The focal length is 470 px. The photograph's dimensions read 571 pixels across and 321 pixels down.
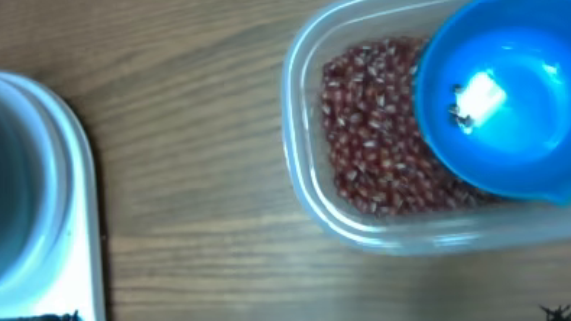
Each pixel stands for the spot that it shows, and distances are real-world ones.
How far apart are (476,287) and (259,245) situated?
0.129m

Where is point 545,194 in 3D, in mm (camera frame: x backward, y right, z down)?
(-177, 102, 13)

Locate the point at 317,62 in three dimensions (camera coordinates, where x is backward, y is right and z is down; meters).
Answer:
(-0.223, 0.015, -0.046)

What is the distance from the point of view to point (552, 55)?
0.204m

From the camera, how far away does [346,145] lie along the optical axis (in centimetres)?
24.0

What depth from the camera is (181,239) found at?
30.3 centimetres

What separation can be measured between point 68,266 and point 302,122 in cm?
18.4

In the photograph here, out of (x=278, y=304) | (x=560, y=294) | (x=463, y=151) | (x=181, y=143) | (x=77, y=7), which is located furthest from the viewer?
(x=77, y=7)

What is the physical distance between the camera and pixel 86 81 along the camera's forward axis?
0.328m

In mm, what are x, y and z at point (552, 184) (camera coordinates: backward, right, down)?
(-184, 109, 10)

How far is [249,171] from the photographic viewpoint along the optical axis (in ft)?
0.964

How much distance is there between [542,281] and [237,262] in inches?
6.93

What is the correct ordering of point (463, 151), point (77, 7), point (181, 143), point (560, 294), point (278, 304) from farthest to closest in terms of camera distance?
point (77, 7) > point (181, 143) > point (278, 304) > point (560, 294) > point (463, 151)

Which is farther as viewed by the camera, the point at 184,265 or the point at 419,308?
the point at 184,265

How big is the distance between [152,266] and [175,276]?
0.017 metres

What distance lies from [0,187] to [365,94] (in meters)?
0.187

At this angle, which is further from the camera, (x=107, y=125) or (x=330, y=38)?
(x=107, y=125)

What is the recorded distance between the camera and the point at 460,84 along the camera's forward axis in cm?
21.8

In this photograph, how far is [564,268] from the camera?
0.800 feet

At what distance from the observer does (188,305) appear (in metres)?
0.299

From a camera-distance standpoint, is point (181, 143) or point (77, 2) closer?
point (181, 143)

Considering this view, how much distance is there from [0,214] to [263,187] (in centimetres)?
13.9

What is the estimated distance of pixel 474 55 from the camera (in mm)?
215
